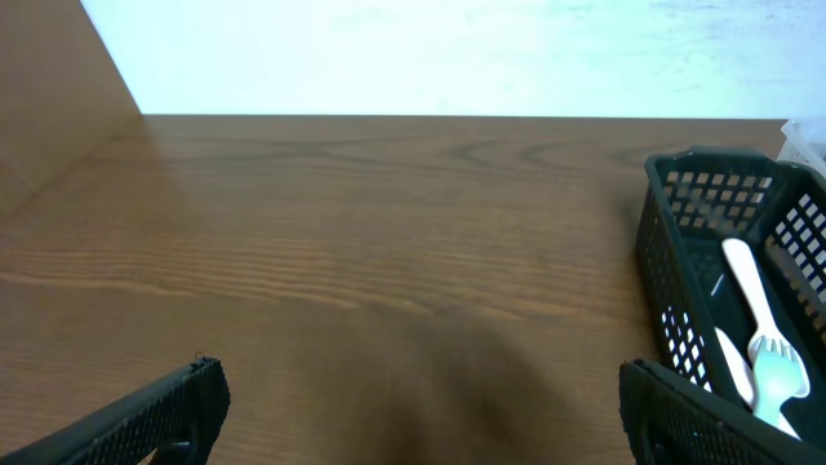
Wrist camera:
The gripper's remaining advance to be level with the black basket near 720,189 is 27.2 centimeters.
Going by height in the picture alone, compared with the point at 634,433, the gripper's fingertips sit higher.
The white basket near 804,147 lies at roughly 35.2 centimeters from the camera.
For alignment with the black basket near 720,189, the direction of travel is right.
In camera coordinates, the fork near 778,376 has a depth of 27.6 centimeters.
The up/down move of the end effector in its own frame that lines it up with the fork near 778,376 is 13.5 centimeters down.
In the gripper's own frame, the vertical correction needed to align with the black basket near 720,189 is 5.3 centimeters down.
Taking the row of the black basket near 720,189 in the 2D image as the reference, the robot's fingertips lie below it.
